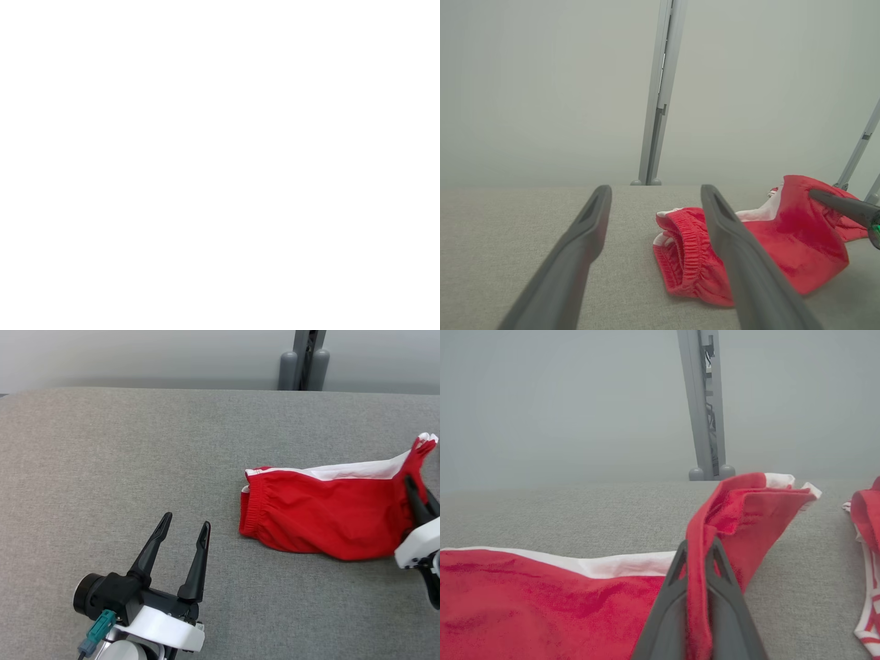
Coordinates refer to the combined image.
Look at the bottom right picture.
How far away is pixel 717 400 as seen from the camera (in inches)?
21.77

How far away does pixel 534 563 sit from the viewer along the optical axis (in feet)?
0.74

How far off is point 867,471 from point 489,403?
0.92 m

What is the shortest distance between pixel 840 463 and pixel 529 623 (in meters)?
0.63

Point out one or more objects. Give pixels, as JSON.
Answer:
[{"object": "red fabric", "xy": [748, 517]}]

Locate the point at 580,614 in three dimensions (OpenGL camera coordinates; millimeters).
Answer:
(-55, -84, -180)

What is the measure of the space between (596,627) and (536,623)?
0.04 m

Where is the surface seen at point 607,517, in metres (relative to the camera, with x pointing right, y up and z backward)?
(-0.059, -0.027, -0.302)

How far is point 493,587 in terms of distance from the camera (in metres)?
0.21

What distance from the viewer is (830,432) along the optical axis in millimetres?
510

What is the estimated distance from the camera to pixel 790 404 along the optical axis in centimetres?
50.9

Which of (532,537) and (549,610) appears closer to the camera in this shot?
(549,610)

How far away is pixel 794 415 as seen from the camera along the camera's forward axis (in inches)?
20.37

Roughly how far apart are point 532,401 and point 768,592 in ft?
2.26

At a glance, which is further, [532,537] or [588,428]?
[588,428]

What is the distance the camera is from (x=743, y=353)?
489 mm

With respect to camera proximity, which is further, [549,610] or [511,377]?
[511,377]

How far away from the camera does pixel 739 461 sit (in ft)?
2.02
